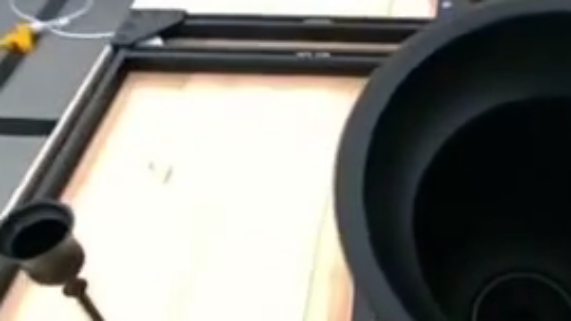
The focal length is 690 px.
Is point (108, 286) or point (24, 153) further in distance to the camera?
point (24, 153)

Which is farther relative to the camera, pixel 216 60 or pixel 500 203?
pixel 216 60

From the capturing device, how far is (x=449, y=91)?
0.076 m

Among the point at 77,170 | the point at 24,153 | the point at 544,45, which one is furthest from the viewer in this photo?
the point at 24,153

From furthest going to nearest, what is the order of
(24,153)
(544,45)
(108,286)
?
(24,153) → (108,286) → (544,45)

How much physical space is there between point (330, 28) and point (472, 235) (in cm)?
62.6

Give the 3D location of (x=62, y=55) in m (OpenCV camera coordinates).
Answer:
(-0.663, -0.319, 2.312)

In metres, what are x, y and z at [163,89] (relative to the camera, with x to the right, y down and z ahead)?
(-0.111, -0.067, 0.702)

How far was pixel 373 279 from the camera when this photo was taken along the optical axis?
0.061 metres

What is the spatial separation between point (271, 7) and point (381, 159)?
2.345ft

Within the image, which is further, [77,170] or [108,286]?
[77,170]

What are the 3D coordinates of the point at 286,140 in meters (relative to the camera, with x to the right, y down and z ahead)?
(0.004, -0.018, 0.625)

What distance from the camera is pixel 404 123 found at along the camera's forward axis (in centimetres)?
7.4

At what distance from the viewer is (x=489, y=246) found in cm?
10.4

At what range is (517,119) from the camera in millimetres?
83

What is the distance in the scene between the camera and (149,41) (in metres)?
0.734

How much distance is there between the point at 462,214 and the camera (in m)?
0.097

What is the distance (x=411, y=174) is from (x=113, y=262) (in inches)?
19.87

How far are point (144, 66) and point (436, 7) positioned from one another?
0.999 ft

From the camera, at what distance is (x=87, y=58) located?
7.491 feet

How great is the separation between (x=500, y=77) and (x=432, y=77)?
10 mm

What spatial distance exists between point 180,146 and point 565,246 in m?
0.556

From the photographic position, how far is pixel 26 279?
0.560m
